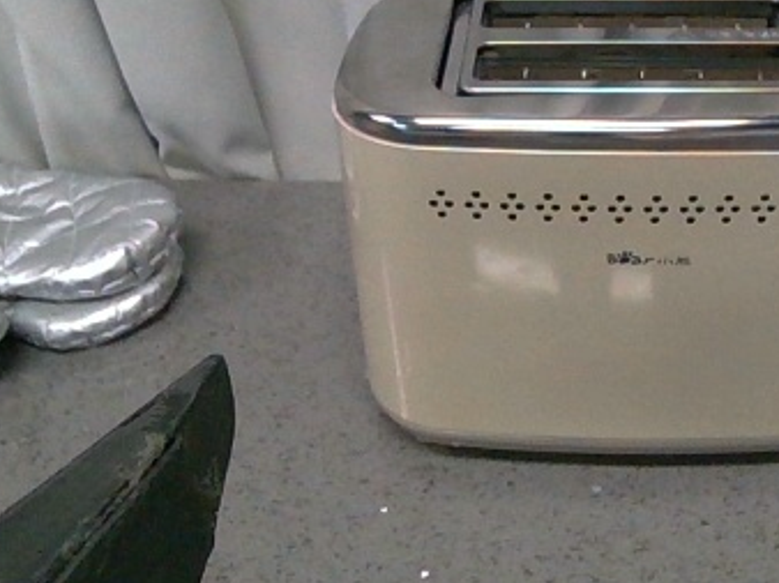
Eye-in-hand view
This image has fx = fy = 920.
the toaster @ (646,203) along-axis offset from the fingertips: 0.212 m
L/R of the toaster @ (646,203) w.r.t. gripper: right
